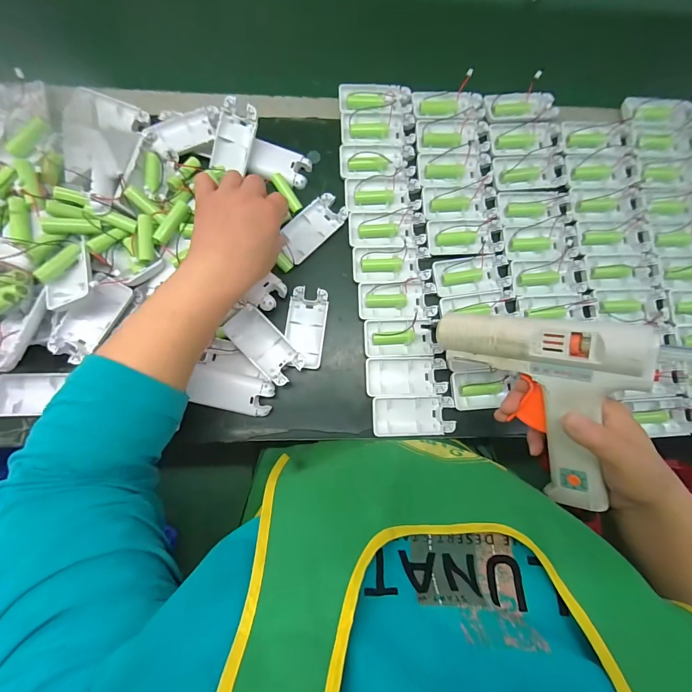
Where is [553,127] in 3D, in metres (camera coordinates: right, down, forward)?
(0.276, -0.291, 0.463)

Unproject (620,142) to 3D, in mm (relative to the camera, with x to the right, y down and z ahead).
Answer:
(373, -277, 473)

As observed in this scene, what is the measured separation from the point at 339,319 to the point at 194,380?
17.8 cm

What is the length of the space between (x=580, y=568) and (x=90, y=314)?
19.26 inches

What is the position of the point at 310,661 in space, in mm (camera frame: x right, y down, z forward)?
(-18, 164, 181)

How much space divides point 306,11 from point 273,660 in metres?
0.719

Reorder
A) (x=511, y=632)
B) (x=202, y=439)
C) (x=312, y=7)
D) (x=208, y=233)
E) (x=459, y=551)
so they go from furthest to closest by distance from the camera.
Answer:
1. (x=312, y=7)
2. (x=202, y=439)
3. (x=208, y=233)
4. (x=459, y=551)
5. (x=511, y=632)

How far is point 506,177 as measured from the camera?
44.9 centimetres

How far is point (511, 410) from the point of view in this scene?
0.331 m

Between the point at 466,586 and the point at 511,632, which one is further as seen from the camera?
the point at 466,586

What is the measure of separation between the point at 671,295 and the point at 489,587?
1.453 ft

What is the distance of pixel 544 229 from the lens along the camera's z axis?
0.445 m

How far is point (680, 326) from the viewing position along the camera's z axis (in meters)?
0.436

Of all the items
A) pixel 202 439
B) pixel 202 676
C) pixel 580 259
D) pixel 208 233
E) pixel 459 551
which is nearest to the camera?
pixel 202 676

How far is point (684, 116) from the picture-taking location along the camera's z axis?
0.487 meters

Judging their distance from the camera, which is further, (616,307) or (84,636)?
(616,307)

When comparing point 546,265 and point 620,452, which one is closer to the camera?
point 620,452

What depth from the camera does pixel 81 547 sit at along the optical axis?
217mm

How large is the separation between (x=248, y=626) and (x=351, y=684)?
0.066 meters

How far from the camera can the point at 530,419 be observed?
0.328 m

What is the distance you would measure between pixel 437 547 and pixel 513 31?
717 millimetres

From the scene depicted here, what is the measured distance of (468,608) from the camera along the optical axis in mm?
210

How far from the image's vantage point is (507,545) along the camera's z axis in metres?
0.245
